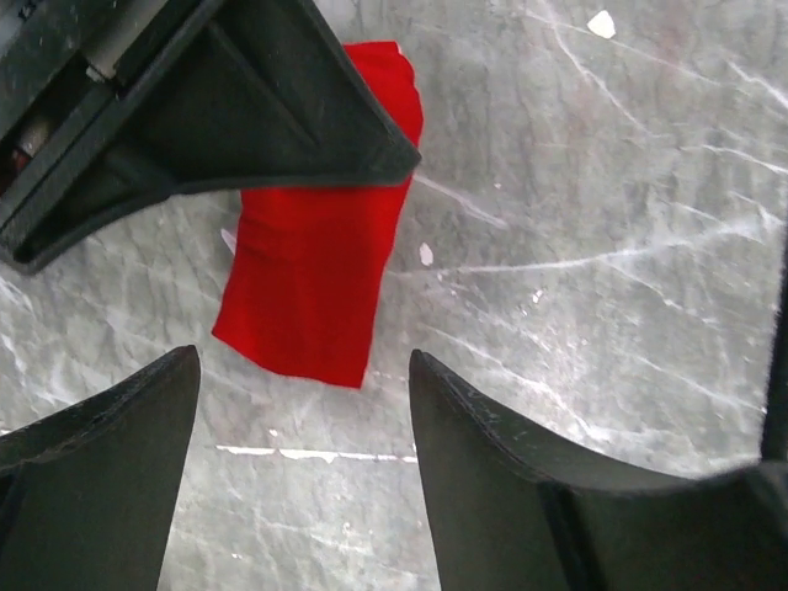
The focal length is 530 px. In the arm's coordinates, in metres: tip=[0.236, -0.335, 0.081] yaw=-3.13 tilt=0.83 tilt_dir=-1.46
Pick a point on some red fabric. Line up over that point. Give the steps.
Red fabric: pixel (317, 233)
Where the gripper would land: (317, 344)
Error right in the image ≈ -0.001 m
Error up in the image ≈ 0.038 m
Image right, in the arm's axes = (cos(yaw), sin(yaw)) = (cos(-3.13), sin(-3.13)) = (-1.000, -0.012)
Image up, in the arm's axes = (-sin(yaw), cos(yaw)) = (0.012, -1.000)
Move = error right × image right + error up × image up = -0.001 × (-1.000, -0.012) + 0.038 × (0.012, -1.000) = (0.001, -0.038) m
Target = tip + move = (0.236, -0.335) + (0.001, -0.038) = (0.237, -0.373) m
Distance to move = √(0.001² + (-0.038)²) = 0.038 m
Lined up to begin with (within 0.02 m)? 0.038 ≥ 0.02, so no
